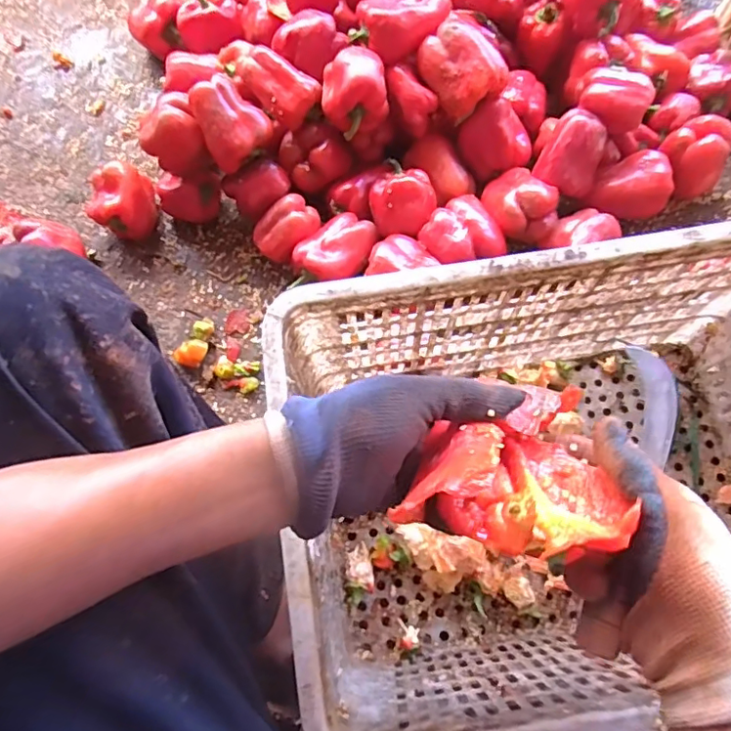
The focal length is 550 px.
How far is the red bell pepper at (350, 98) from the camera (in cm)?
69.6
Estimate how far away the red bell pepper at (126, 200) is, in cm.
79.3
